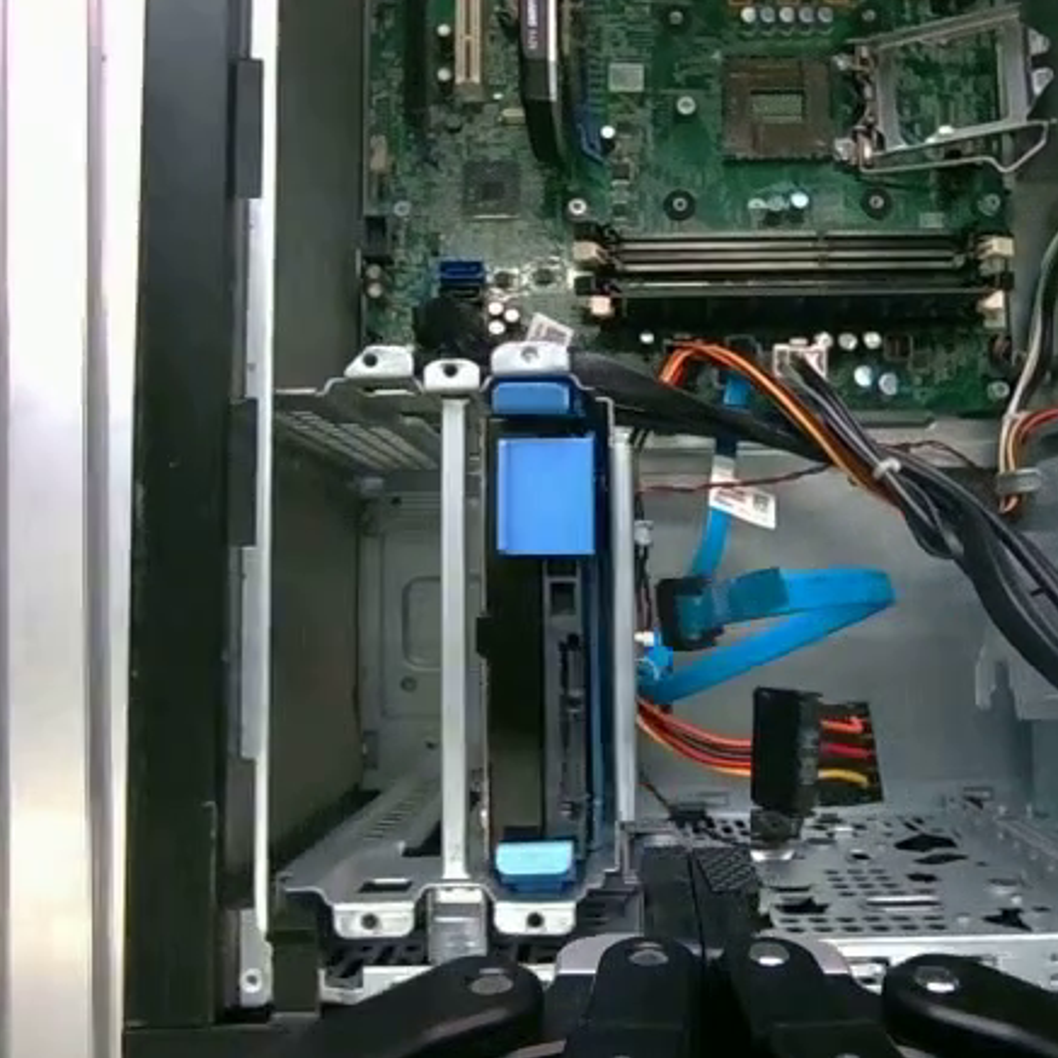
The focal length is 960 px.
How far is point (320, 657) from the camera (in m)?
0.312
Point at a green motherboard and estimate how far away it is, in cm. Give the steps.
Pixel: (686, 148)
Endpoints: (366, 173), (998, 173)
Span in the image = 998 − 366 = 632 px
Real span ≈ 24.0 cm
Depth = focal length × real span / span in the image = 960 × 24.0 / 632 = 36.5 cm
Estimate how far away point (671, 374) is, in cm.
32.1
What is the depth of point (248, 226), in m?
0.208
